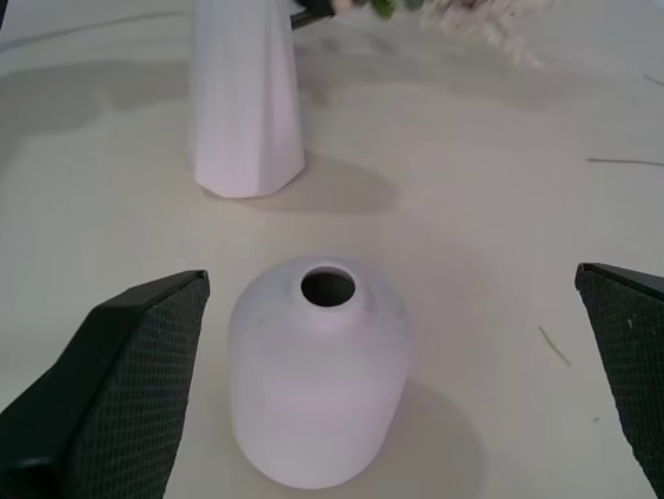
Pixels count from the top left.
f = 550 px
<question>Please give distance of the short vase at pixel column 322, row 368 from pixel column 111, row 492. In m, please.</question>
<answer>I get 0.120 m.</answer>
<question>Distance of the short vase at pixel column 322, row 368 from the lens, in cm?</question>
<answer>I'd estimate 18.2 cm.</answer>
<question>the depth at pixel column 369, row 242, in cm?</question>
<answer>33.6 cm from the camera.</answer>
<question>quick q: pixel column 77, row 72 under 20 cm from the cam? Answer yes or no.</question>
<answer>No.</answer>
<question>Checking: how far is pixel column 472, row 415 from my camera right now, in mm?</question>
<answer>Close to 252 mm.</answer>
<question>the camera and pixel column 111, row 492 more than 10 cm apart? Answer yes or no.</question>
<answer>No.</answer>
